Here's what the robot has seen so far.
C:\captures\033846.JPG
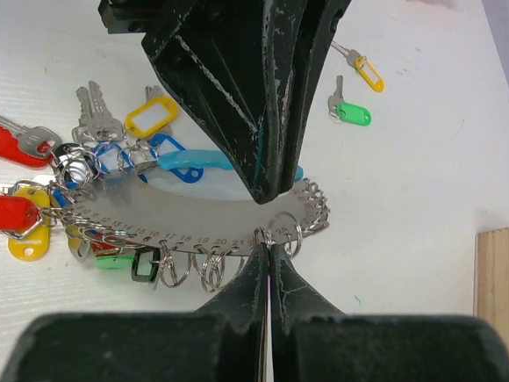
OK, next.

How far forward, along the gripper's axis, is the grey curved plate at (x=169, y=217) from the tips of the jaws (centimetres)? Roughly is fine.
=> 5cm
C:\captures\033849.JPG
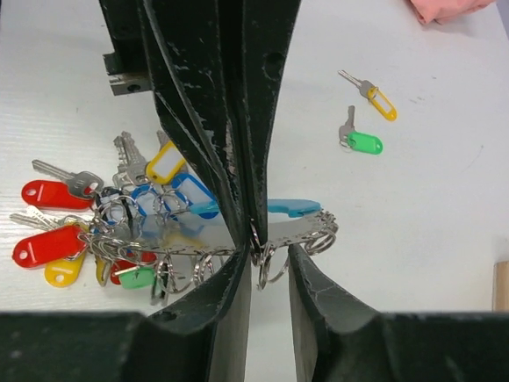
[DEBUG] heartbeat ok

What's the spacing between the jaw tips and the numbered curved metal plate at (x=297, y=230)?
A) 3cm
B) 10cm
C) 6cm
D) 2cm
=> A)
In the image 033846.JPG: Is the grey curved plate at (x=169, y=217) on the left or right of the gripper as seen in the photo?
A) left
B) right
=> A)
